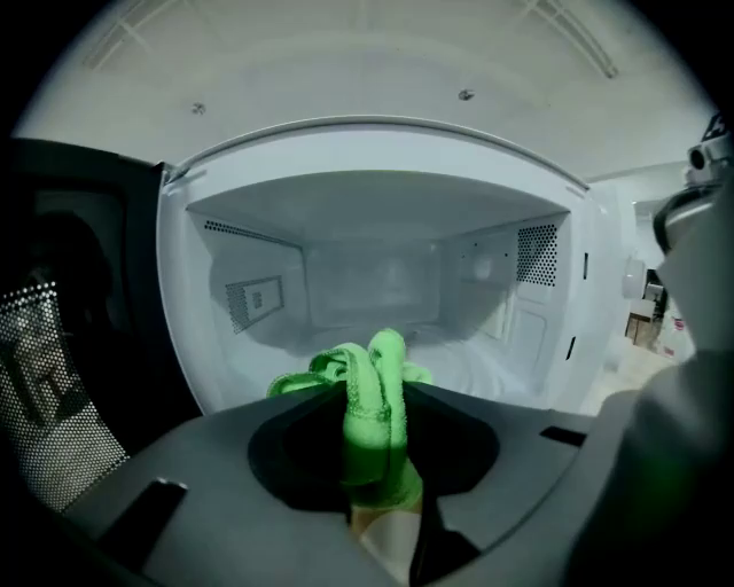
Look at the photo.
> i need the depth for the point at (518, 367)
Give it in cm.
About 15.9 cm.
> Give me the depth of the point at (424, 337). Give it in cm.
About 30.7 cm.
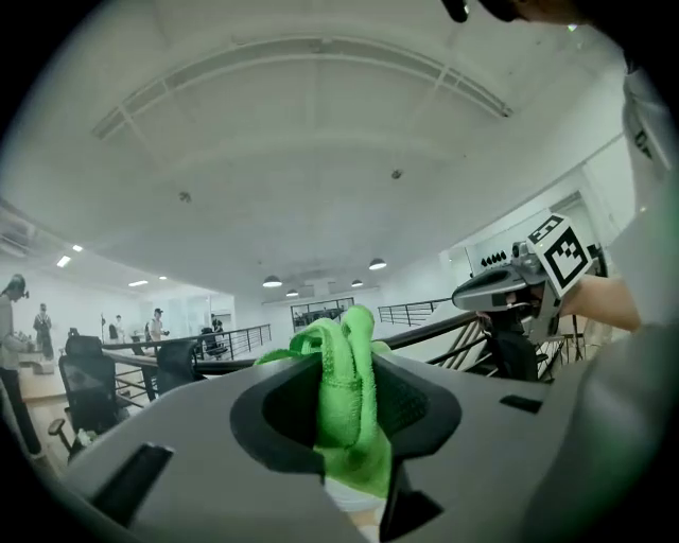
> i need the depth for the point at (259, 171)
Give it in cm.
About 221.3 cm.
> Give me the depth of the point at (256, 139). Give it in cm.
About 172.6 cm.
